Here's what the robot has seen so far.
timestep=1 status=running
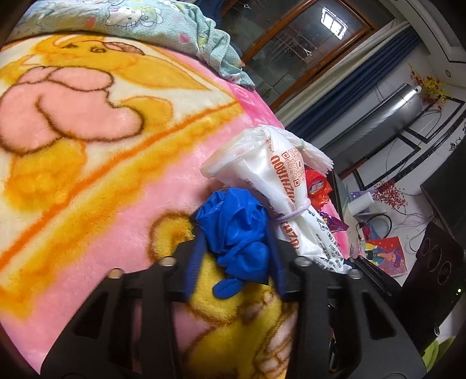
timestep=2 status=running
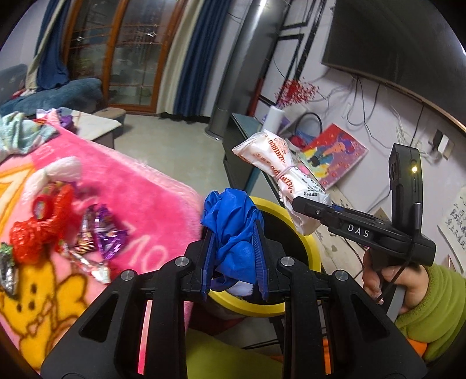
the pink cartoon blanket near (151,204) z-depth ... 259 mm
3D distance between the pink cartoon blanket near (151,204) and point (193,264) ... 213 mm
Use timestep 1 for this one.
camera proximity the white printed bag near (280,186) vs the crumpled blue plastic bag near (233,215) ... The crumpled blue plastic bag
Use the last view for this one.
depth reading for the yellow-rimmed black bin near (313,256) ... 329 mm
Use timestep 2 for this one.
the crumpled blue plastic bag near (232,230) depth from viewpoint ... 111 mm
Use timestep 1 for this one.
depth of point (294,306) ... 145 mm
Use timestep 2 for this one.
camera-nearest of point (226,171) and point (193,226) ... Point (193,226)
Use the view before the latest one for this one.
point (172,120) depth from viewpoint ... 175 mm
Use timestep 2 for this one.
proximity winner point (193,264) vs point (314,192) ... Point (193,264)
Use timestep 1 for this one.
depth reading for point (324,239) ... 125 mm
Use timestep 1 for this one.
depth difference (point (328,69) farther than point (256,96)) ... 1134 mm
